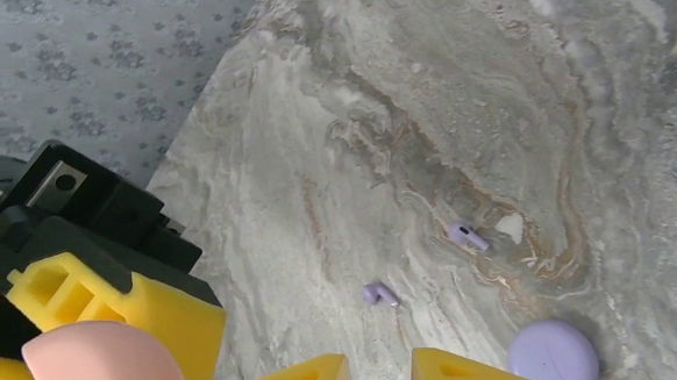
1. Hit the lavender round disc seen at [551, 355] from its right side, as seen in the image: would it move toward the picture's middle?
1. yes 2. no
1
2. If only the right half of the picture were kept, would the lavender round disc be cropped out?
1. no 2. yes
1
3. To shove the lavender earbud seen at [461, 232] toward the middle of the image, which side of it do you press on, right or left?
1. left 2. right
2
